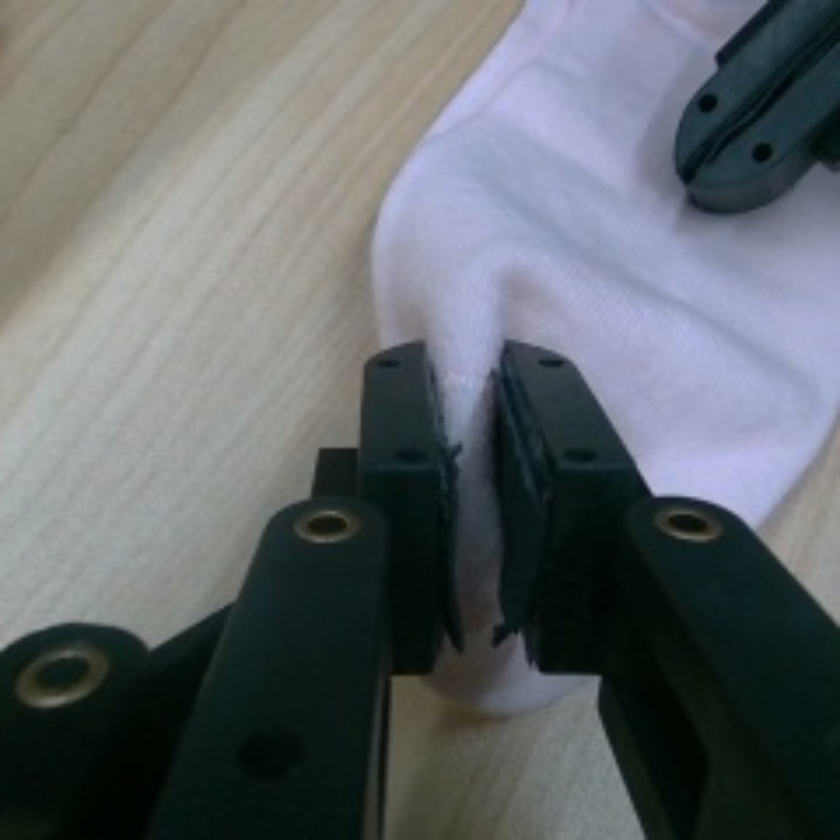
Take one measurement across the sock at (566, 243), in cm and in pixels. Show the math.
Actual size ≈ 7.9 cm
Edges: (419, 150), (835, 414)
Size in the image = sqrt((835 - 419)^2 + (414 - 150)^2) = 493 px
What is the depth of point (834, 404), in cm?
12.4
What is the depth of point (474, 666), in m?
0.095
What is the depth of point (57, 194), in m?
0.137
